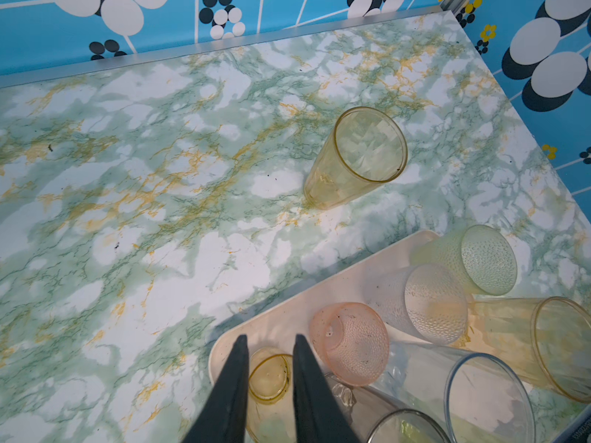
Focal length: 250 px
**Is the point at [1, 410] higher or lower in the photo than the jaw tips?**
lower

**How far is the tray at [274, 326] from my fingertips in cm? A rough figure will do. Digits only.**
24

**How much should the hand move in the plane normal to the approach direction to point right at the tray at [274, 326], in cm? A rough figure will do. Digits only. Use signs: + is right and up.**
1, -19

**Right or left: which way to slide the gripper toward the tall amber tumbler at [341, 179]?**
right

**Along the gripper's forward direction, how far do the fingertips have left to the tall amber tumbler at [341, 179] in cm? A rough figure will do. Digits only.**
18

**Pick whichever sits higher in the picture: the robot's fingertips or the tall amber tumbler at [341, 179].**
the tall amber tumbler at [341, 179]

